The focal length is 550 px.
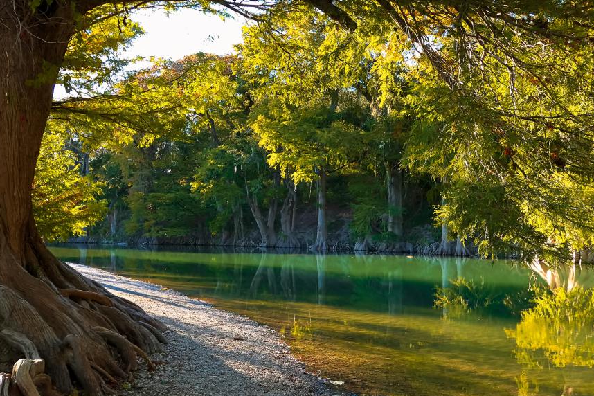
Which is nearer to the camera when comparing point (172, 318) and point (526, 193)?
point (526, 193)

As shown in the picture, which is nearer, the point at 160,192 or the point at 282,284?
the point at 282,284

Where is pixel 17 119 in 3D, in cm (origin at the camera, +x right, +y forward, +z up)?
(-320, 637, 90)

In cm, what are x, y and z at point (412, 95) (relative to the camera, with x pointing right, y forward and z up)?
(514, 2453, 452)

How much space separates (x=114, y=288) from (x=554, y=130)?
1228 cm

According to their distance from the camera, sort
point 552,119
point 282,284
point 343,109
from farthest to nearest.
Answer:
point 343,109 → point 282,284 → point 552,119

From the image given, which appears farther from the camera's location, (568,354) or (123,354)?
(568,354)

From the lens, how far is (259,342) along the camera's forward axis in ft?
30.8

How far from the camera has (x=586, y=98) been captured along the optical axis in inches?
275

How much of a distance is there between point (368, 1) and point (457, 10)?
1114mm

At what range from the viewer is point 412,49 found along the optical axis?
8.07m

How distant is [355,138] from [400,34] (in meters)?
28.0

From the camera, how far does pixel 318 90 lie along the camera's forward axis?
10145 mm

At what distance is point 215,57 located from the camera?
11064 mm

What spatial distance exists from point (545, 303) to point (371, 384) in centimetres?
982

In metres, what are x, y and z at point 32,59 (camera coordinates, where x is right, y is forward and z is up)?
(-3.08, 6.47, 1.61)

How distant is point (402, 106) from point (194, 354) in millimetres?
27048

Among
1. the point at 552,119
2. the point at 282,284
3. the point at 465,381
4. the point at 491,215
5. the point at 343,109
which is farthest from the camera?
the point at 343,109

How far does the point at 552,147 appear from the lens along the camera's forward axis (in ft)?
20.1

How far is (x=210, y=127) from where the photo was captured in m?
43.2

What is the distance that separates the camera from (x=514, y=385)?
730 centimetres

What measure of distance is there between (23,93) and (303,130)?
98.6 ft

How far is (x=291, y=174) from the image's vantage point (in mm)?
41269
